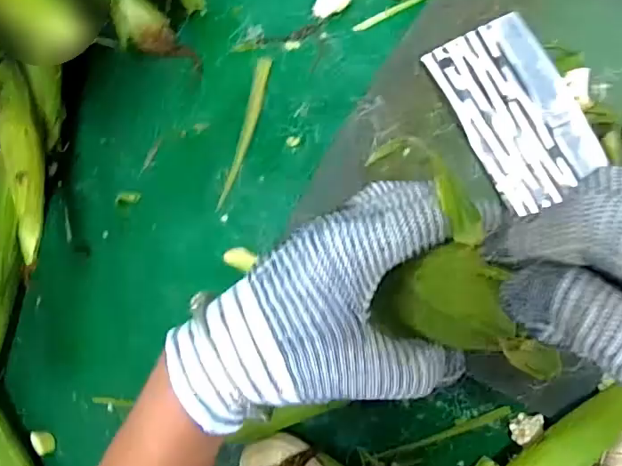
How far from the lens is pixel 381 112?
45.7cm

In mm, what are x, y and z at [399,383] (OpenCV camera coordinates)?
(36, 63, 221)

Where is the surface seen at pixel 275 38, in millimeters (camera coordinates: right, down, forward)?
(-45, -177, 491)

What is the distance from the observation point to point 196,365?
0.725ft

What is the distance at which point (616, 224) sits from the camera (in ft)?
0.420

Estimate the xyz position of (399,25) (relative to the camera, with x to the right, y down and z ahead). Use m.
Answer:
(0.064, -0.184, 0.461)

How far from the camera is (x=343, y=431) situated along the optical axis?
481 mm

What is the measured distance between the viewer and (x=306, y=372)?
213 millimetres

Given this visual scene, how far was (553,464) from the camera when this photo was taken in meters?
0.383

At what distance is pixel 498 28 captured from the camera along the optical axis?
0.432 m

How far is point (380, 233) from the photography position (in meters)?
0.213

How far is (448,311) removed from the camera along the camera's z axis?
190 mm
